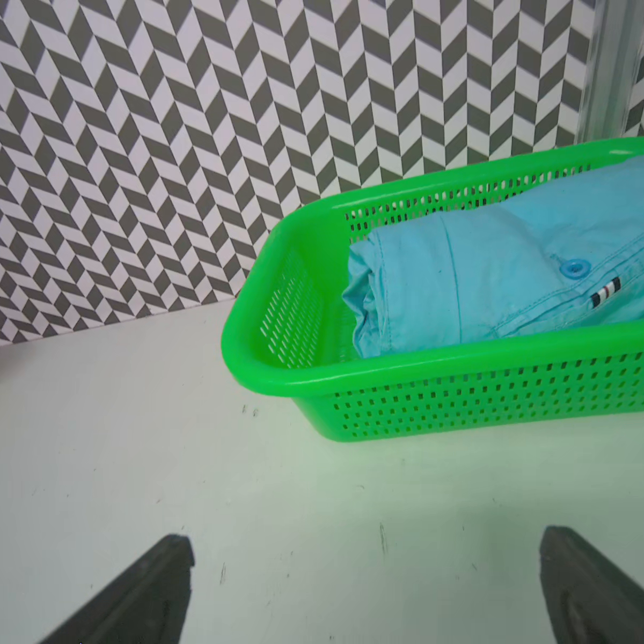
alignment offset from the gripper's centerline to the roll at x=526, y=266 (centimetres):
10.9 right, 2.4 up
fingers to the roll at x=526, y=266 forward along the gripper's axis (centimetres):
14.9
